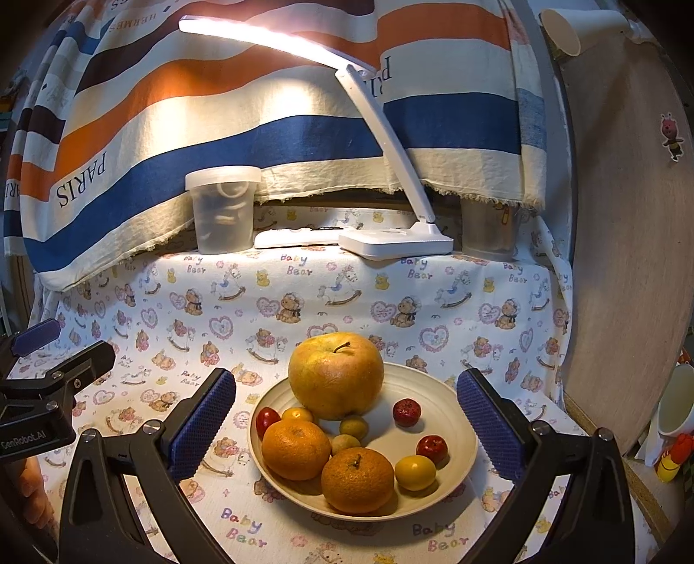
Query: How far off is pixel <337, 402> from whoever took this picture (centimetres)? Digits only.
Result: 20.4
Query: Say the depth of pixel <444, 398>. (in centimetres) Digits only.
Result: 24.3
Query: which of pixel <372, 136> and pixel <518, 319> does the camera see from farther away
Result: pixel <372, 136>
